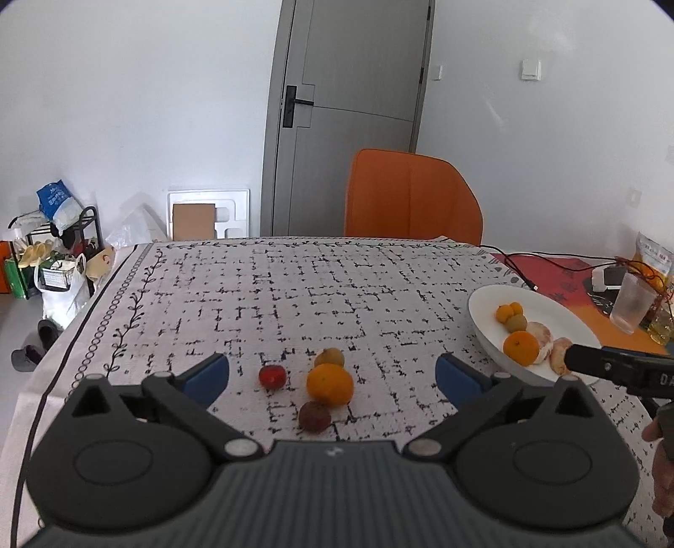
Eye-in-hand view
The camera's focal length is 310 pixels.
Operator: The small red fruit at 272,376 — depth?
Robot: 25.1cm
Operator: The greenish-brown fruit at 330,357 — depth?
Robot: 27.3cm
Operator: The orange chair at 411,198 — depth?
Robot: 88.7cm
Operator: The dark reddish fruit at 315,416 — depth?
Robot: 21.9cm
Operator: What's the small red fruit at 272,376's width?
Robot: 2.4cm
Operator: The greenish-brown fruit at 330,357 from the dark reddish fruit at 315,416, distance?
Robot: 6.5cm
